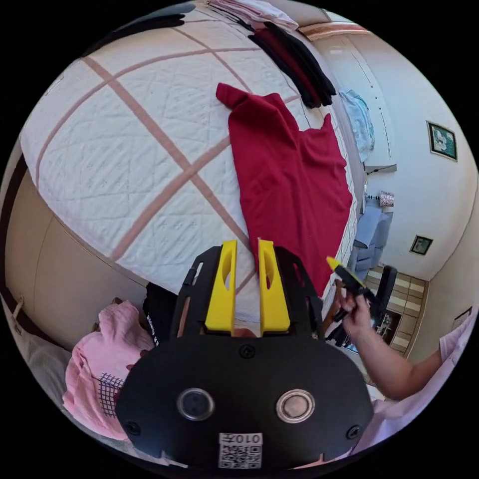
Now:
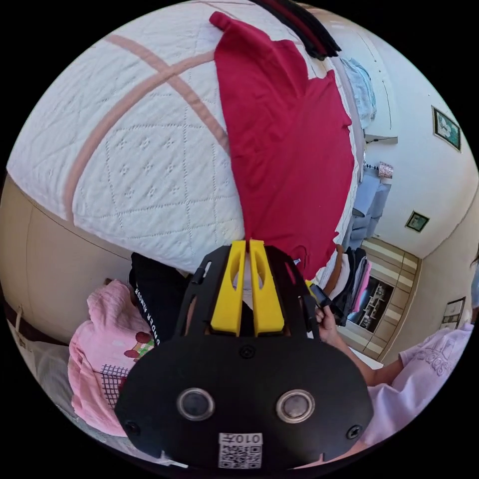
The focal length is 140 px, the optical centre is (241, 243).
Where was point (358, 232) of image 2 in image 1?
[362, 263]
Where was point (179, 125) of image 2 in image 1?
[199, 213]
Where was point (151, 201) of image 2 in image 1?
[180, 260]
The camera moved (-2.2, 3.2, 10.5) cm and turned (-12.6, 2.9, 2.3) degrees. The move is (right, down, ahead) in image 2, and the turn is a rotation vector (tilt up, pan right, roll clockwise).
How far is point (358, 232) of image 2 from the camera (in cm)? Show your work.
In image 1: (362, 263)
Lens distortion: too large to triangulate
Depth by eye ≈ 323.3 cm
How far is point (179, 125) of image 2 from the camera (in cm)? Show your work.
In image 1: (199, 213)
Lens distortion: too large to triangulate
Depth by eye ≈ 11.6 cm
